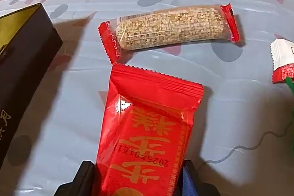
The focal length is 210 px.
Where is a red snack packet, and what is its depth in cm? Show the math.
Location: (145, 156)
Edges: (97, 154), (179, 173)
Apparent size = √((179 − 97)² + (173 − 154)²) = 84 px
Physical size ≈ 4.4 cm
Distance = focal length × physical size / apparent size = 210 × 4.4 / 84 = 11.0 cm
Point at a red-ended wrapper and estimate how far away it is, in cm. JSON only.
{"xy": [168, 27], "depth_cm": 15.5}
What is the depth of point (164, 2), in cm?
20.7
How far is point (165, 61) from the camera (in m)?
0.16
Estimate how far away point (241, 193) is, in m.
0.10
